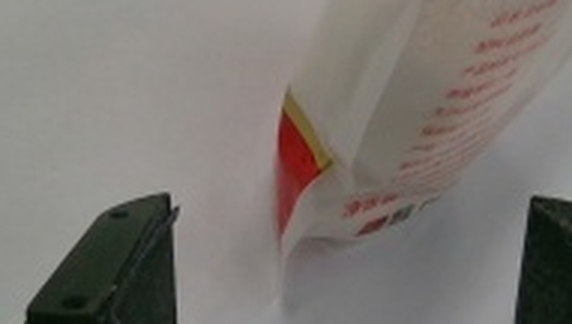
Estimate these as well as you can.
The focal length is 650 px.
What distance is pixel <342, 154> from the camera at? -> roughly 13.3 centimeters
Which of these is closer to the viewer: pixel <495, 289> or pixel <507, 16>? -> pixel <507, 16>
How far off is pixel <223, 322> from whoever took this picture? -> roughly 18.0 centimeters
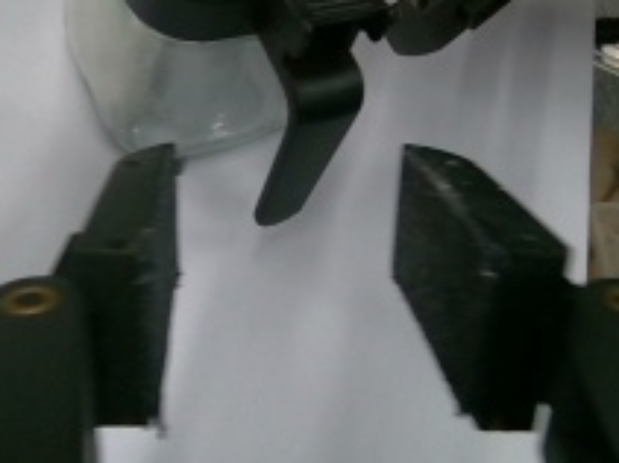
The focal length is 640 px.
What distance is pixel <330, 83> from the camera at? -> roughly 13.9 centimeters
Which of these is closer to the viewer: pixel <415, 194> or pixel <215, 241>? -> pixel <415, 194>
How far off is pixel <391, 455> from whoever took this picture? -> roughly 19.6 centimeters
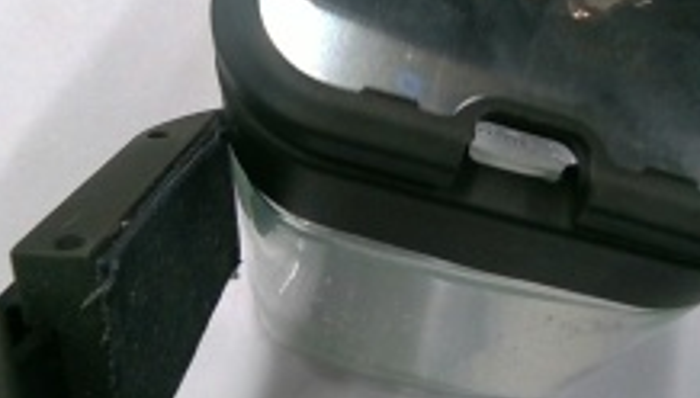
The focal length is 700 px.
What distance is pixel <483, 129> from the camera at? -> roughly 6.9 centimeters
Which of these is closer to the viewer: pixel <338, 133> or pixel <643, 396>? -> pixel <338, 133>
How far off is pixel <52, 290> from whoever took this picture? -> roughly 6.7 centimeters
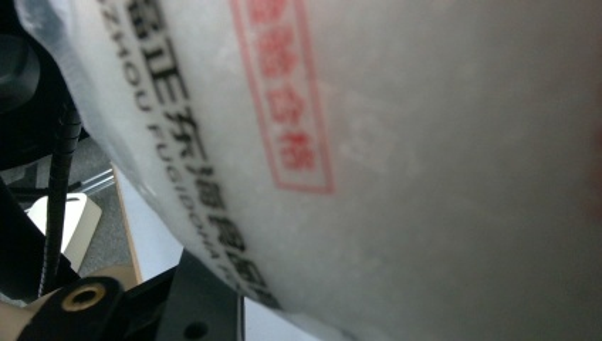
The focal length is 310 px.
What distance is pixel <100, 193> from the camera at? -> roughly 117.4 centimeters
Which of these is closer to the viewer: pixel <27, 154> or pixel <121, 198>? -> pixel <121, 198>
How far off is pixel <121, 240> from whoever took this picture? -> roughly 106.7 centimeters
